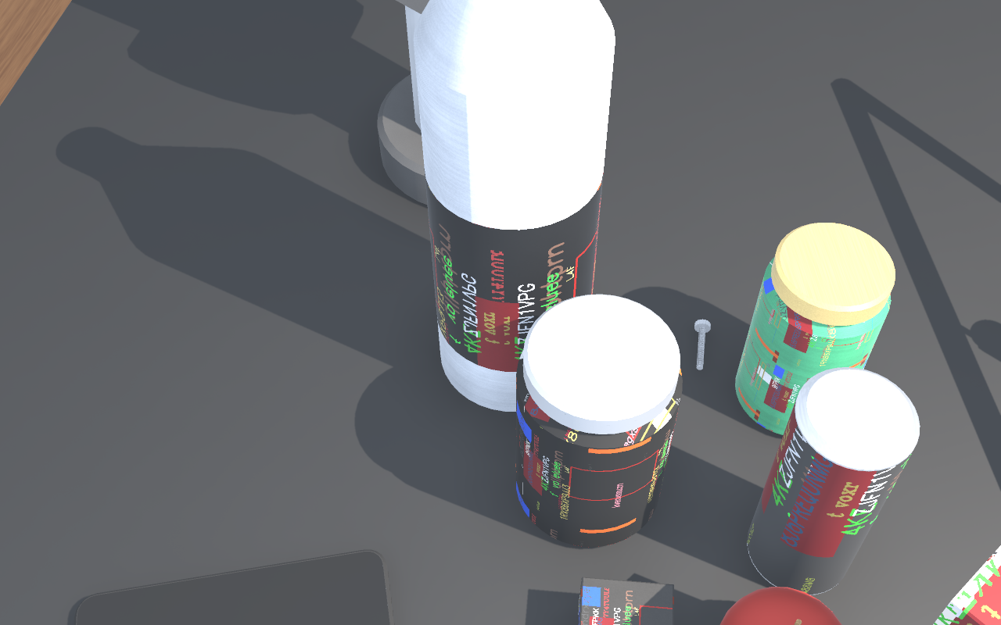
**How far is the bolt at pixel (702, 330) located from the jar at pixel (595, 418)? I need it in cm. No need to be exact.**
approximately 20 centimetres

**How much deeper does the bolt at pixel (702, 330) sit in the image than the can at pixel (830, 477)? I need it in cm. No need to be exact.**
approximately 19 centimetres

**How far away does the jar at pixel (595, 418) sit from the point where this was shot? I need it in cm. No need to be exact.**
approximately 49 centimetres

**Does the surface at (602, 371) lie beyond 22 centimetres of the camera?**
yes

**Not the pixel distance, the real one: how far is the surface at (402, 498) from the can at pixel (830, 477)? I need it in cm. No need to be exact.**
approximately 24 centimetres

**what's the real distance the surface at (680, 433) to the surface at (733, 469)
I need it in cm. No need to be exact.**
approximately 4 centimetres

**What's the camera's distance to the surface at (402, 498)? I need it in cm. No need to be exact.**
approximately 60 centimetres

